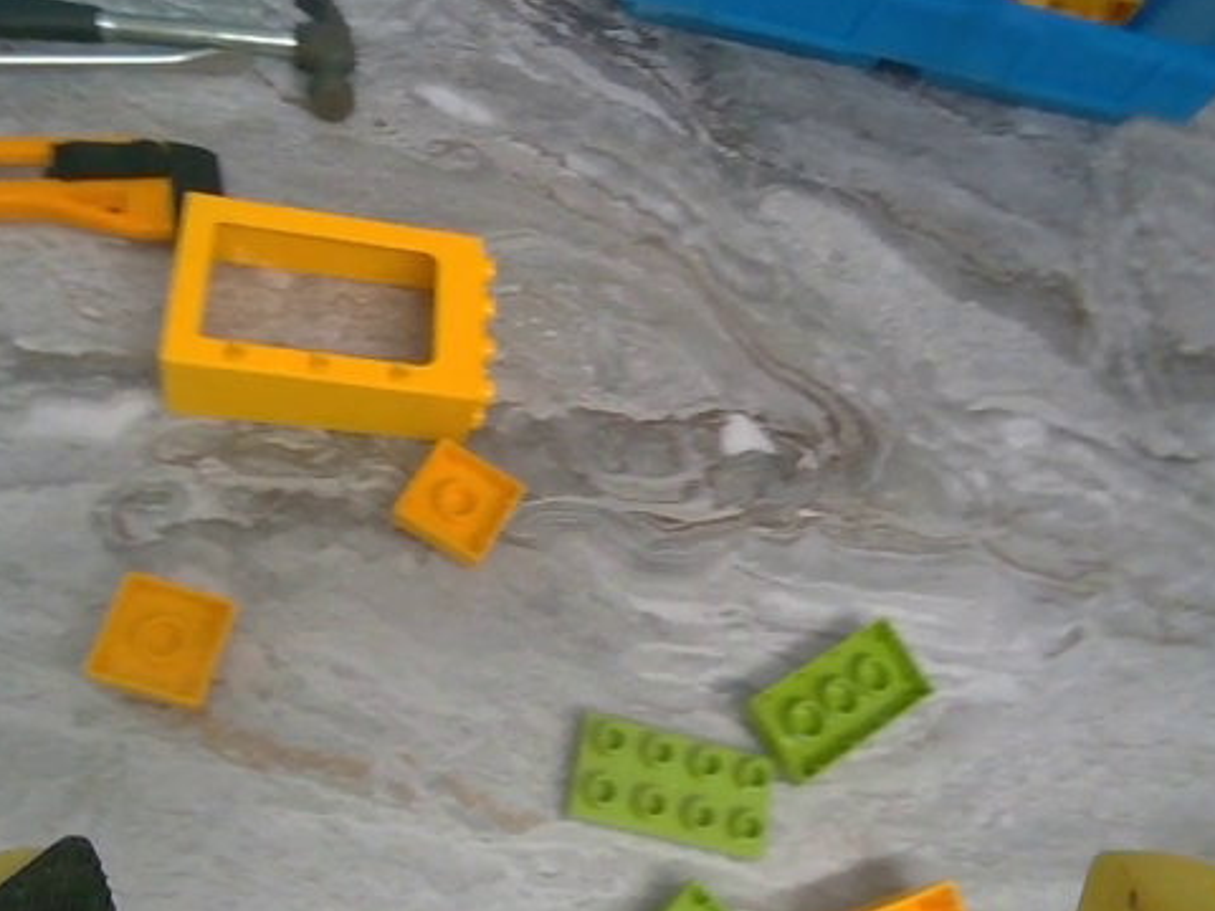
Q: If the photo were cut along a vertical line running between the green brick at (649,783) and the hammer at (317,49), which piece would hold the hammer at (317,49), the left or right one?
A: left
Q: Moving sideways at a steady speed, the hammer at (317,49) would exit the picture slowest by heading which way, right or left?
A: right
